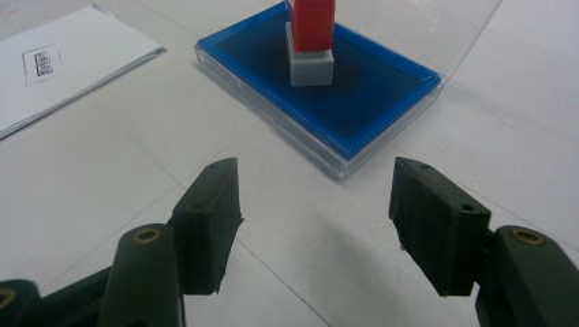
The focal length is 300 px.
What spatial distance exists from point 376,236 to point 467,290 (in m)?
0.061

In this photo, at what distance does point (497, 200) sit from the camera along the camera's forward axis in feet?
0.463

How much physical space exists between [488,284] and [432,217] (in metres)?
0.019

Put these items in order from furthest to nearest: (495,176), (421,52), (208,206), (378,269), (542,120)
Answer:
(421,52), (542,120), (495,176), (378,269), (208,206)

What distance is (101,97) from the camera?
19.0cm

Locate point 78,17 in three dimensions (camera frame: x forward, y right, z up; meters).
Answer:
(0.249, -0.178, 0.125)

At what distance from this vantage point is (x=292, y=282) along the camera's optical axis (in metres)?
0.122

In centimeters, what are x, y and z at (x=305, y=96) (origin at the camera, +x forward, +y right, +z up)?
(16.4, 0.9, 3.8)

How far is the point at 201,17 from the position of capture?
0.247 meters

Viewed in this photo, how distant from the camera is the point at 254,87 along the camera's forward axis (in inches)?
6.71

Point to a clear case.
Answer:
(381, 102)

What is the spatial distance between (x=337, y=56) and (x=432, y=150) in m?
0.080

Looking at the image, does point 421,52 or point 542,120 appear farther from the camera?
point 421,52

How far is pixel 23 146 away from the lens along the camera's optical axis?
0.548 ft

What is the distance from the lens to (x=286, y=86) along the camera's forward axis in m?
0.169

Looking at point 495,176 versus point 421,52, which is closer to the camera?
point 495,176

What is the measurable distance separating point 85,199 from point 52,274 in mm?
36

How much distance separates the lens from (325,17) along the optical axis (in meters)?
0.146
